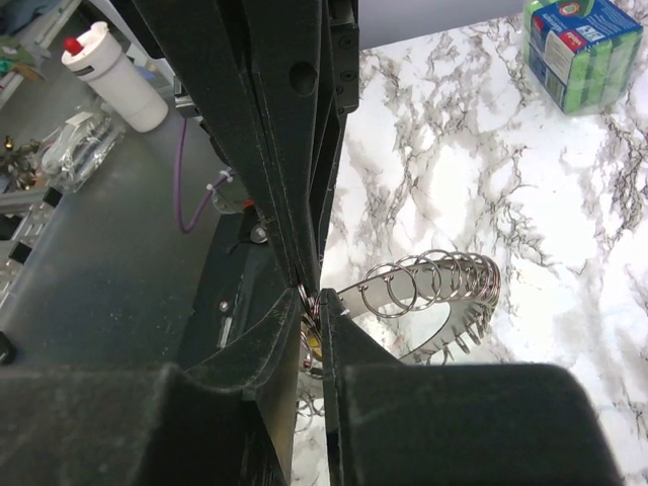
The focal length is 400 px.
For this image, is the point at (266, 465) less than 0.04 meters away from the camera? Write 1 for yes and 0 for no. 0
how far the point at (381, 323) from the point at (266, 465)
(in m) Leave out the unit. 0.331
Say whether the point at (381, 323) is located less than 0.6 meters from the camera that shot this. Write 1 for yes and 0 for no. 1
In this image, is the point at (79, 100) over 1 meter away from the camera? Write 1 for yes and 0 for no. 1
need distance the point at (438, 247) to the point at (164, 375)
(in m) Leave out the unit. 0.397
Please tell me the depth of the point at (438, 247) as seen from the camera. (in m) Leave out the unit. 0.410
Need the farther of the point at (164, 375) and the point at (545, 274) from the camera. point at (545, 274)
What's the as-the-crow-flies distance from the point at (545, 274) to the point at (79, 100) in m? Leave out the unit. 2.815
